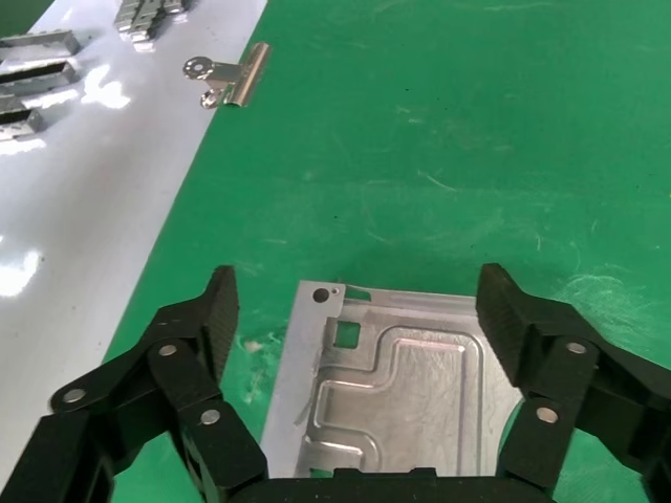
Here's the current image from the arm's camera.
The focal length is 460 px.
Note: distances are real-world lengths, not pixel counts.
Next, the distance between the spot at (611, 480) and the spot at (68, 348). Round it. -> ~42 cm
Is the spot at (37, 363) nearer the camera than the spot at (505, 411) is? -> No
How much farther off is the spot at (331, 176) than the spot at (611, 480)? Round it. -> ~11 cm
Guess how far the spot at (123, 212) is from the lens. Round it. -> ~48 cm
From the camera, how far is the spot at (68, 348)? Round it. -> ~40 cm
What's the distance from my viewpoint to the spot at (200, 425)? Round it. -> ~9 cm
